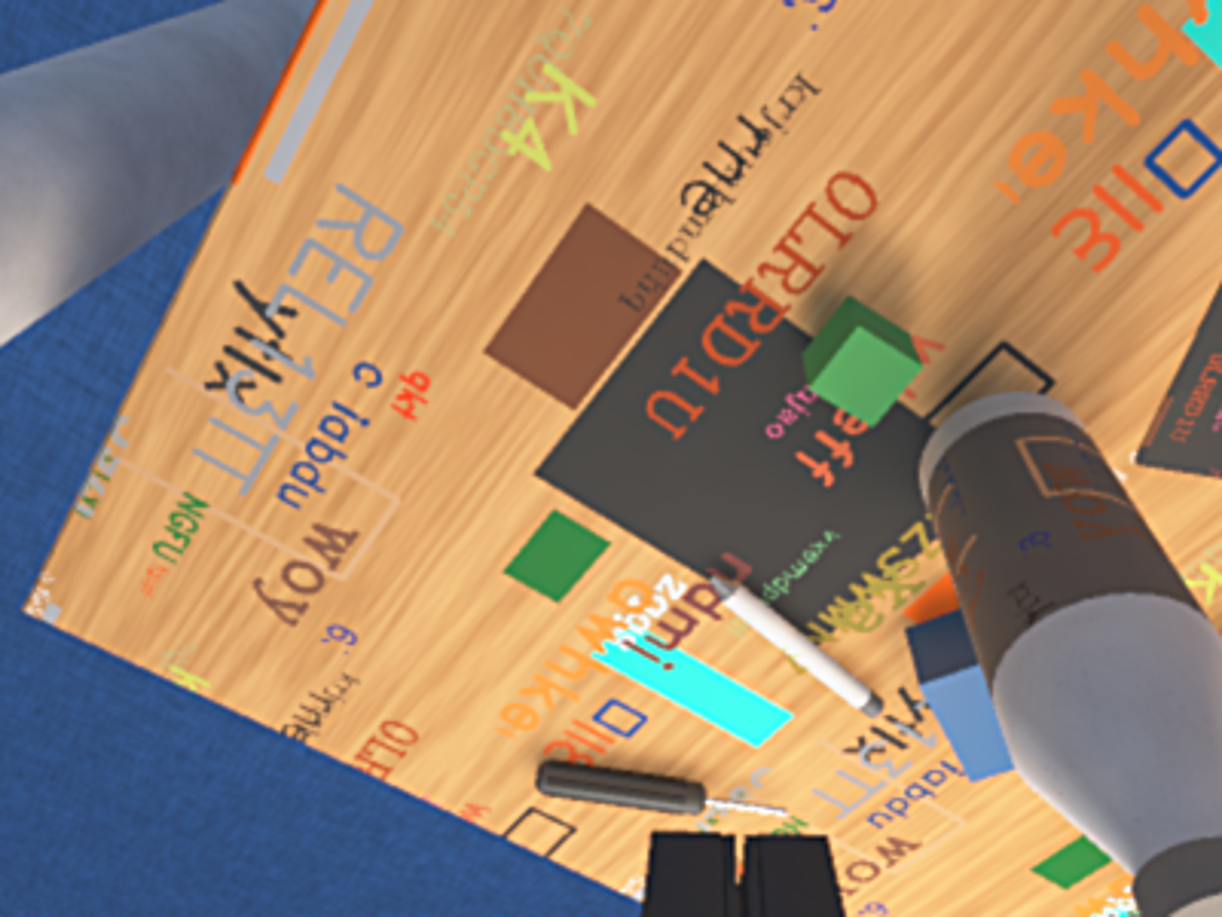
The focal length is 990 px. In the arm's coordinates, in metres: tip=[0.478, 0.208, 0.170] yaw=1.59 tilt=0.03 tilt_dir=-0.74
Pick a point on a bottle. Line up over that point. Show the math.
Bottle: pixel (1110, 677)
Where the gripper would land: (717, 232)
Gap right in the image ≈ 0.094 m
Gap up in the image ≈ -0.058 m
Image right, in the arm's axes = (cos(yaw), sin(yaw)) = (cos(1.59), sin(1.59)) = (-0.019, 1.000)
Image up, in the arm's axes = (-sin(yaw), cos(yaw)) = (-1.000, -0.019)
Move = gap right × image right + gap up × image up = 0.094 × (-0.019, 1.000) + (-0.058) × (-1.000, -0.019) = (0.056, 0.095) m
Goal = tip + move = (0.478, 0.208) + (0.056, 0.095) = (0.534, 0.303) m
Distance to move = √(0.056² + 0.095²) = 0.110 m
Already lined up (within 0.02 m)? 0.110 ≥ 0.02, so no
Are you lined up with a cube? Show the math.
Cube: pixel (859, 362)
Where the gripper would land: (717, 232)
Gap right in the image ≈ 0.045 m
Gap up in the image ≈ -0.031 m
Image right, in the arm's axes = (cos(yaw), sin(yaw)) = (cos(1.59), sin(1.59)) = (-0.019, 1.000)
Image up, in the arm's axes = (-sin(yaw), cos(yaw)) = (-1.000, -0.019)
Move = gap right × image right + gap up × image up = 0.045 × (-0.019, 1.000) + (-0.031) × (-1.000, -0.019) = (0.030, 0.046) m
Goal = tip + move = (0.478, 0.208) + (0.030, 0.046) = (0.508, 0.254) m
Distance to move = √(0.030² + 0.046²) = 0.055 m
Lined up (within 0.02 m)? 0.055 ≥ 0.02, so no
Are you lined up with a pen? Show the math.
Pen: pixel (798, 646)
Where the gripper would land: (717, 232)
Gap right in the image ≈ 0.041 m
Gap up in the image ≈ -0.165 m
Image right, in the arm's axes = (cos(yaw), sin(yaw)) = (cos(1.59), sin(1.59)) = (-0.019, 1.000)
Image up, in the arm's axes = (-sin(yaw), cos(yaw)) = (-1.000, -0.019)
Move = gap right × image right + gap up × image up = 0.041 × (-0.019, 1.000) + (-0.165) × (-1.000, -0.019) = (0.164, 0.044) m
Goal = tip + move = (0.478, 0.208) + (0.164, 0.044) = (0.642, 0.252) m
Distance to move = √(0.164² + 0.044²) = 0.170 m
Lined up (within 0.02 m)? 0.170 ≥ 0.02, so no
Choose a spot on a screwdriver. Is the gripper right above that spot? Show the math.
Screwdriver: pixel (630, 790)
Where the gripper would land: (717, 232)
Gap right in the image ≈ -0.026 m
Gap up in the image ≈ -0.250 m
Image right, in the arm's axes = (cos(yaw), sin(yaw)) = (cos(1.59), sin(1.59)) = (-0.019, 1.000)
Image up, in the arm's axes = (-sin(yaw), cos(yaw)) = (-1.000, -0.019)
Move = gap right × image right + gap up × image up = -0.026 × (-0.019, 1.000) + (-0.250) × (-1.000, -0.019) = (0.250, -0.021) m
Goal = tip + move = (0.478, 0.208) + (0.250, -0.021) = (0.728, 0.187) m
Distance to move = √(0.250² + (-0.021)²) = 0.251 m
Lined up (within 0.02 m)? 0.251 ≥ 0.02, so no
